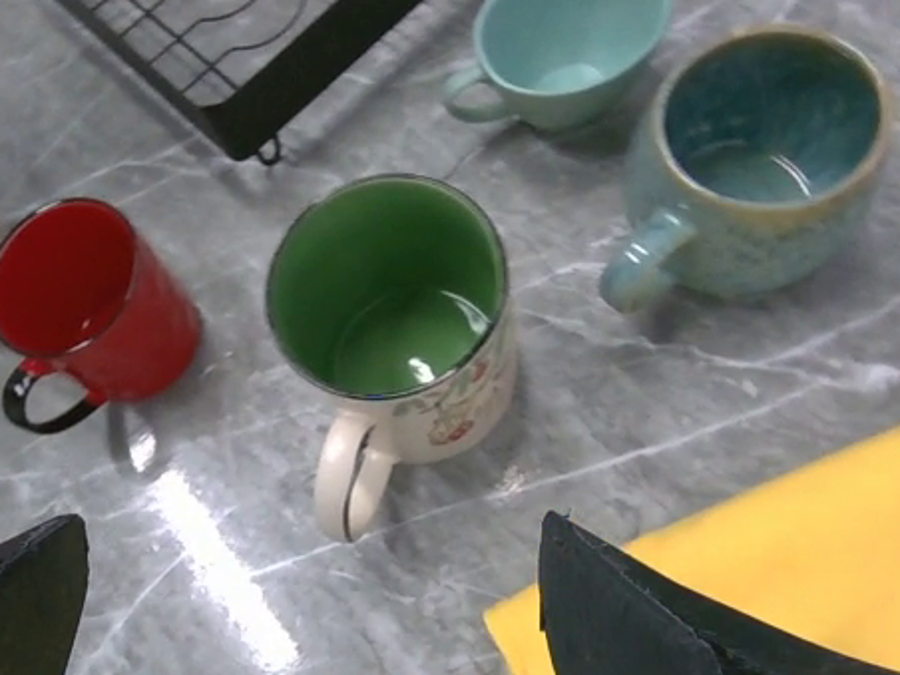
(1) What gripper opening do I need for the red mug at (88, 303)? A rough figure will do.
Solution: Around 4 inches
(2) How far does the camera sit from the light teal cup at (566, 34)? A rough figure will do.
Solution: Around 17 inches
(3) The light teal cup at (566, 34) to the red mug at (88, 303), how far? A rough figure will do.
Solution: Around 12 inches
